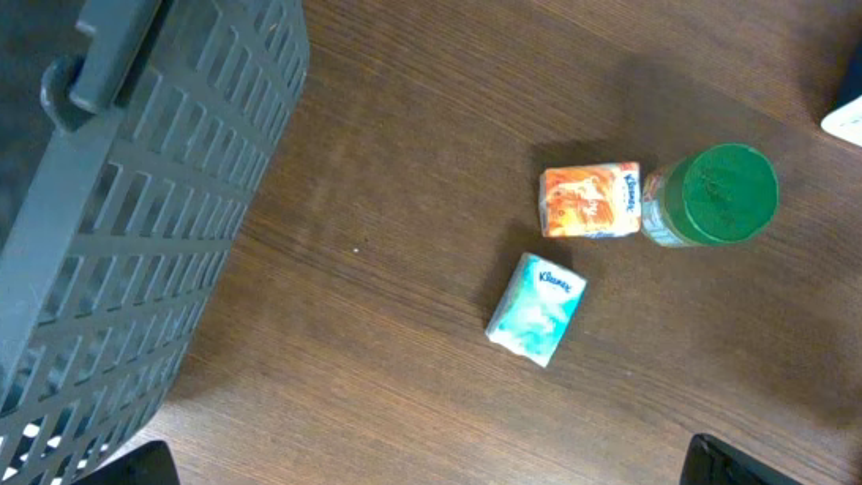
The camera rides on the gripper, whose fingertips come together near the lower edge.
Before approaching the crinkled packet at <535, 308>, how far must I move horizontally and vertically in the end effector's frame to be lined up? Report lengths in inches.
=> Right by 3.0 inches / down by 4.6 inches
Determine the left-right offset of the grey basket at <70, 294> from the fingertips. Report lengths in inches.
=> Left by 5.4 inches
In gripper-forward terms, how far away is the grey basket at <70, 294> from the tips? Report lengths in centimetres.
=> 10.0 centimetres
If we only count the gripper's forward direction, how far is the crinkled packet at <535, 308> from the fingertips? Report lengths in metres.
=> 0.272 metres
